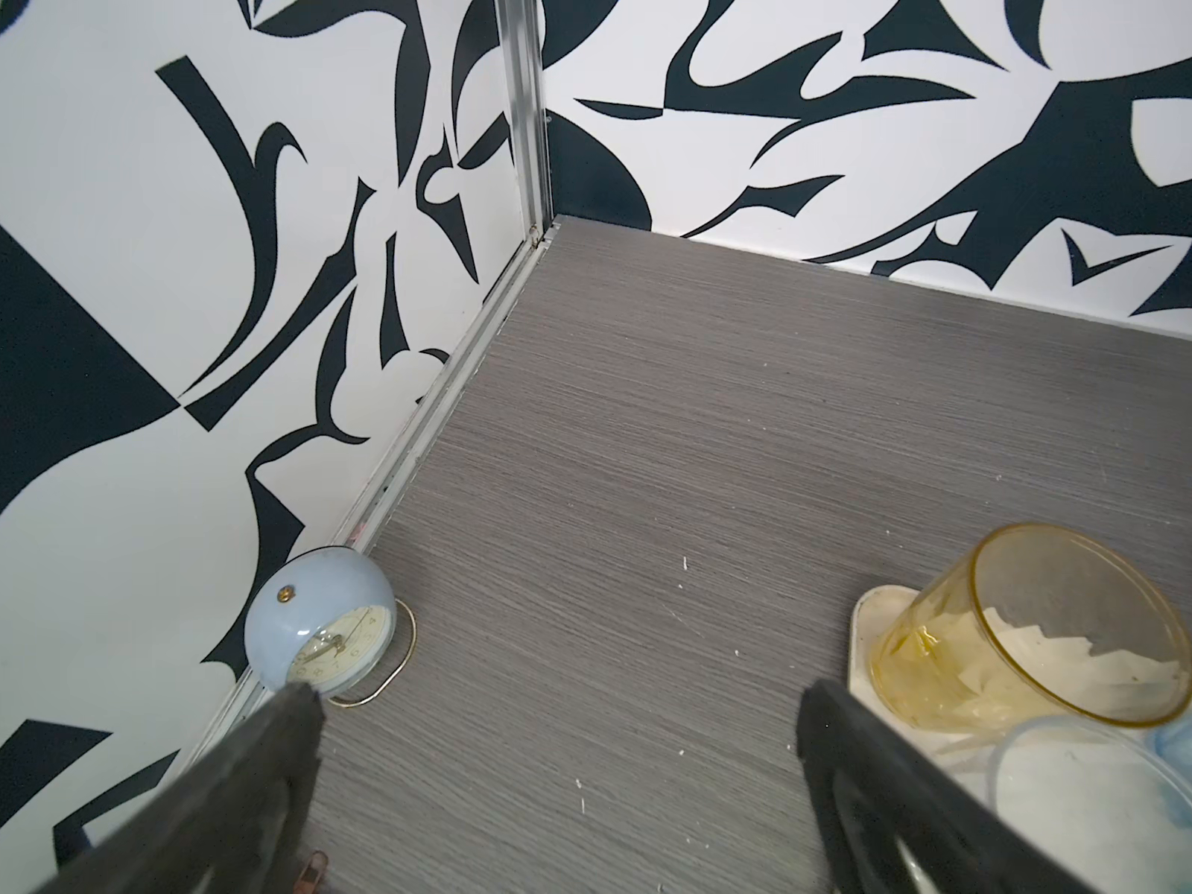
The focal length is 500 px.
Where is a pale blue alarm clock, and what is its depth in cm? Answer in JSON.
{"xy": [321, 622], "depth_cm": 29.3}
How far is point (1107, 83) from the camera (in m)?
0.390
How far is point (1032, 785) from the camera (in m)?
0.196
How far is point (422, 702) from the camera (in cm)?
34.4
